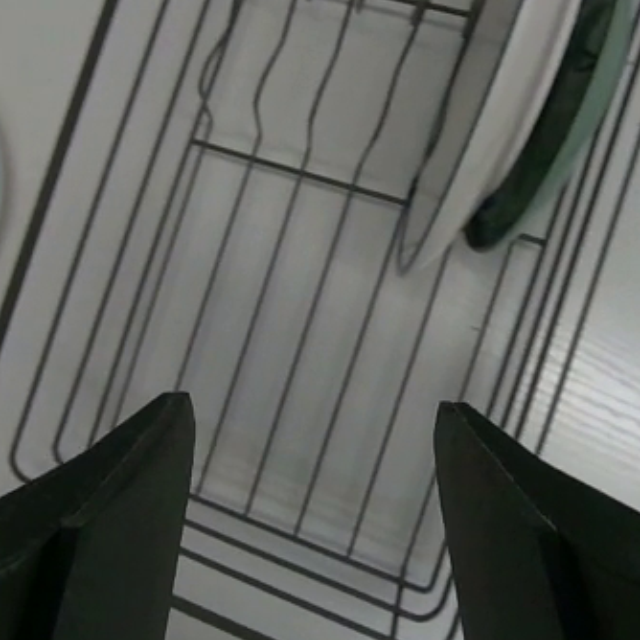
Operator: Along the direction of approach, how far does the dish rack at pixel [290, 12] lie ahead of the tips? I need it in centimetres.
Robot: 34.5 cm forward.
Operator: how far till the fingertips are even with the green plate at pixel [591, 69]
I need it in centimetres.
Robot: 16.7 cm from the fingertips.
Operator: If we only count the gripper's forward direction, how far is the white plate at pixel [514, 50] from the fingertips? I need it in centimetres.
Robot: 13.7 cm.
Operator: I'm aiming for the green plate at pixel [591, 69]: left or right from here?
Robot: The answer is right.
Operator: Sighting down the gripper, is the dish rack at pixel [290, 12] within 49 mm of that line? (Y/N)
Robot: N
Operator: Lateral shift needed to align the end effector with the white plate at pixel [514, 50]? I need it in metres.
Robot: 0.065 m right, more or less.
